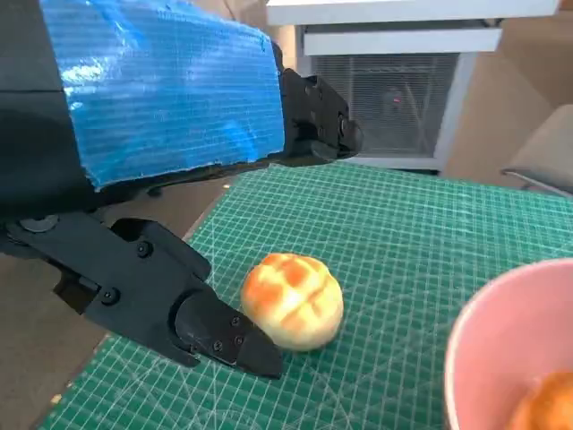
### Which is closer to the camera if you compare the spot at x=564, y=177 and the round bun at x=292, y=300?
round bun at x=292, y=300

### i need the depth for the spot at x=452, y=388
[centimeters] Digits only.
15.0

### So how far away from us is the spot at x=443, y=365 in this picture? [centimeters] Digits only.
24.5

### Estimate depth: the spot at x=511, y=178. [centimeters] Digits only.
93.0

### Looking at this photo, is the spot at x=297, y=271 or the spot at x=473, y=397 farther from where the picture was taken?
spot at x=297, y=271

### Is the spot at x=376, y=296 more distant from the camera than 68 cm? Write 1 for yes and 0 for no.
0

